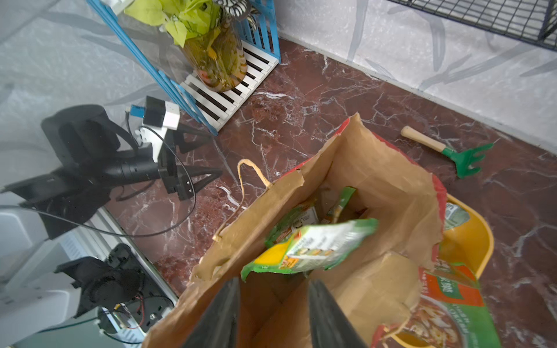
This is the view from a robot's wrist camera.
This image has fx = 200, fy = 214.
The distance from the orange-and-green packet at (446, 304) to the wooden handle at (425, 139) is 30.1 cm.
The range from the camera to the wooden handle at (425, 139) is 43.5 cm.
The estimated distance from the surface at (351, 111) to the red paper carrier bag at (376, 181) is 30.3 cm.
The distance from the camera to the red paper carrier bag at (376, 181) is 26.2 cm.
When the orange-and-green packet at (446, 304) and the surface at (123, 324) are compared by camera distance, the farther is the surface at (123, 324).
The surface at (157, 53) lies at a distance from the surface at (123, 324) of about 62.3 cm.
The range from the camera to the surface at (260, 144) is 52.2 cm.
